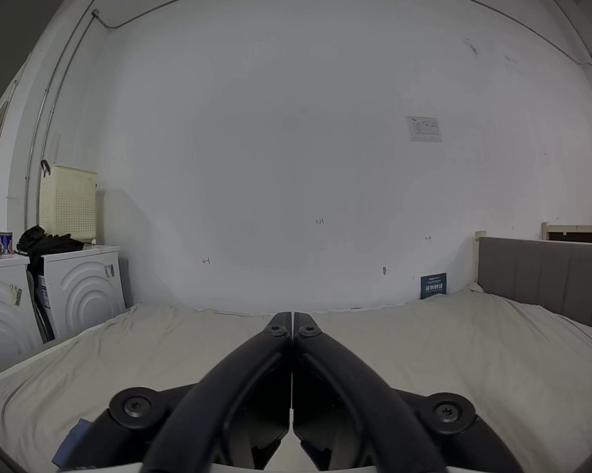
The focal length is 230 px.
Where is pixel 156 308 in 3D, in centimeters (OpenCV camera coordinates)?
(-75.5, 41.1, 106.3)

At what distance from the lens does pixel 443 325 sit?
2.471 ft

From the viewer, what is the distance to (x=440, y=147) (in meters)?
1.102

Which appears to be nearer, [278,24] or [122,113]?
[278,24]

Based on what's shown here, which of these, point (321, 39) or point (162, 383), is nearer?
point (162, 383)

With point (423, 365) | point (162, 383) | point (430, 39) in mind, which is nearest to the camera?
point (162, 383)

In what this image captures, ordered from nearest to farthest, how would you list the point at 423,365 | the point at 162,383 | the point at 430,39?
the point at 162,383 → the point at 423,365 → the point at 430,39

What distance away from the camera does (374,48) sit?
107.8 centimetres

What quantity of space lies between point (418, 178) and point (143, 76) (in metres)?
2.068

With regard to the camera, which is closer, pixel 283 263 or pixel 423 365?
pixel 423 365

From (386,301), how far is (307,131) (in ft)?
3.404

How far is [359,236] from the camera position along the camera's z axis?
1.163 m

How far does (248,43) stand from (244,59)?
0.486 ft

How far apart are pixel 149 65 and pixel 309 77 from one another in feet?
4.212

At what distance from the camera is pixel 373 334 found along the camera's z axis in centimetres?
80.9

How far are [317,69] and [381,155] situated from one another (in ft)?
2.159

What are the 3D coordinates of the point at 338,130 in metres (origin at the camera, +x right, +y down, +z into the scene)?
(0.235, -0.577, 1.134)

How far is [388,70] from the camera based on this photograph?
1.086m

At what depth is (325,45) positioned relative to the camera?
3.594 feet

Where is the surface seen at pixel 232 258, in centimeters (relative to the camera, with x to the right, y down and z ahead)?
(-34.5, 12.4, 121.0)

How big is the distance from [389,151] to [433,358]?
102.9cm

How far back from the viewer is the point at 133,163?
1226mm

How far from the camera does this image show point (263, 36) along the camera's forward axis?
3.639ft
